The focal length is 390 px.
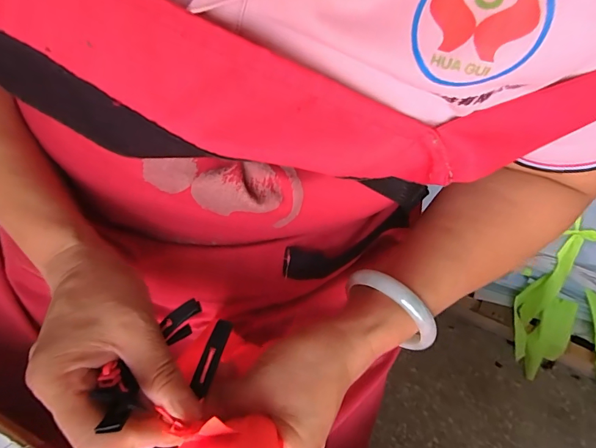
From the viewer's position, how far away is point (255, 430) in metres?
0.19

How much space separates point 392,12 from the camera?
0.544 ft

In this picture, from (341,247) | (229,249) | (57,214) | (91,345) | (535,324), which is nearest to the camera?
(91,345)

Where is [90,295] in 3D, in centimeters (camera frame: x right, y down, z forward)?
(-11.4, 3.9, 20.3)

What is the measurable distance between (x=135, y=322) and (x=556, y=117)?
9.65 inches

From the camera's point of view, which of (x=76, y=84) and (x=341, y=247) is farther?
(x=341, y=247)

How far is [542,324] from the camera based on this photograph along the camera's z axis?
0.96m

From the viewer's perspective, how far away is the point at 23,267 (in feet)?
1.18

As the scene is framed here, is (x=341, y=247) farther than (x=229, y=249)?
Yes

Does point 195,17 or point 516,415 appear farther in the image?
point 516,415

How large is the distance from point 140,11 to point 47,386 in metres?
0.17

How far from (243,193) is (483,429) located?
3.406ft

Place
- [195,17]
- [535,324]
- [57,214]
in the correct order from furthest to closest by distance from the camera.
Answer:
[535,324], [57,214], [195,17]

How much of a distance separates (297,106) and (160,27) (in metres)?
0.07

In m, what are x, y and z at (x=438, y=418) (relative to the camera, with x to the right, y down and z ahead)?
(0.351, 0.495, 0.972)

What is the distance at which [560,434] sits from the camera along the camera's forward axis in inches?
38.54

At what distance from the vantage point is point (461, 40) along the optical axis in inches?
6.46

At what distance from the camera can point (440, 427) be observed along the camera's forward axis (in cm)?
95.9

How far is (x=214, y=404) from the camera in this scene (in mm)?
213

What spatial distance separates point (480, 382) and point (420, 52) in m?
1.06

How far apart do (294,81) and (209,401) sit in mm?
175

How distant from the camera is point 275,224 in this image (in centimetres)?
26.6

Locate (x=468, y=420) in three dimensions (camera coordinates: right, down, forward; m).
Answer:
(0.424, 0.498, 0.973)
